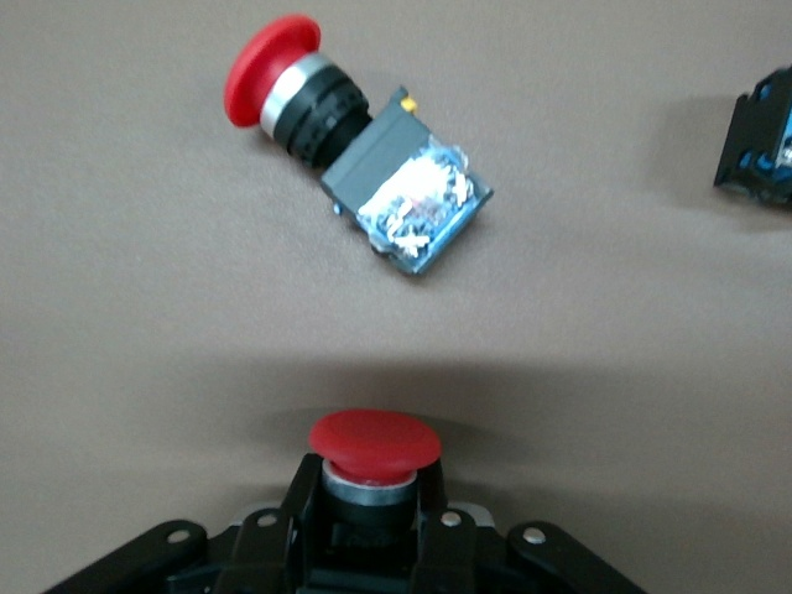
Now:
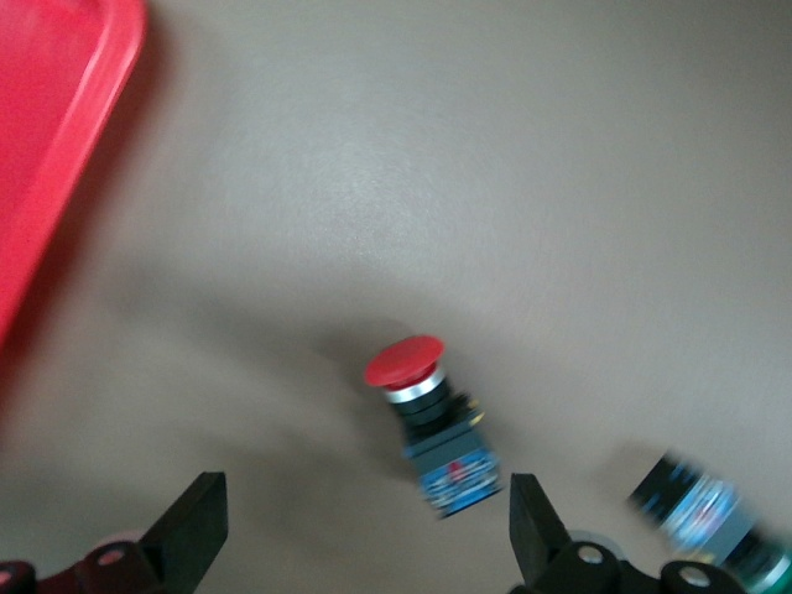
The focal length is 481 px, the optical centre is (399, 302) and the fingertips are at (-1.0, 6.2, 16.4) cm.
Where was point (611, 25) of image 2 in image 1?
out of view
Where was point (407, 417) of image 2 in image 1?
[294, 146]
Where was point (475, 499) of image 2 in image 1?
[456, 224]
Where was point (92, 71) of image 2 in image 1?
out of view
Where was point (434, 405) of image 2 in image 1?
[317, 105]
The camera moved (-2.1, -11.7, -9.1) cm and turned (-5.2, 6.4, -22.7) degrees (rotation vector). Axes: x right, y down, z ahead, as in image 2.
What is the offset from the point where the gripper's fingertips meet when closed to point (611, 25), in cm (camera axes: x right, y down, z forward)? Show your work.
Same point in image 1: out of view, so can't triangulate
Depth: about 22.8 cm
Right of the camera: about 10.2 cm
Down from the camera: about -13.3 cm
Offset = (right, down, depth) - fingertips = (10.2, -13.3, 22.8) - (-1.0, 6.2, 16.4) = (11.2, -19.5, 6.4) cm
Would closing now pinch that exact spot? no
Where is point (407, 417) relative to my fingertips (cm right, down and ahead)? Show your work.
Same point in image 1: (294, 146)
Lens distortion: small
Without the rotation = (294, 146) rotated by (5.2, -6.4, 22.7) degrees = (315, 51)
Parallax in y = 51 - 417 = -366 px
Pixels from centre = 51 - 302 = -251 px
Depth = (focal length * move down - pixels from centre * move ahead) / parallax = (481 * (-11.7) - (-251) * (-9.1)) / (-366) = (-5627.7 - 2284.1) / (-366) = -7911.8 / (-366) = 21.6 cm
Right of the camera = (x - centre x) * depth / focal length = (407 - 399) * 21.6 / 481 = 0.4 cm
Down from the camera = (y - centre y) * depth / focal length = (417 - 302) * 21.6 / 481 = 5.2 cm
Offset = (right, down, depth) - fingertips = (0.4, 5.2, 21.6) - (-1.0, 6.2, 16.4) = (1.4, -1.0, 5.2) cm
Would closing now pinch that exact spot? no
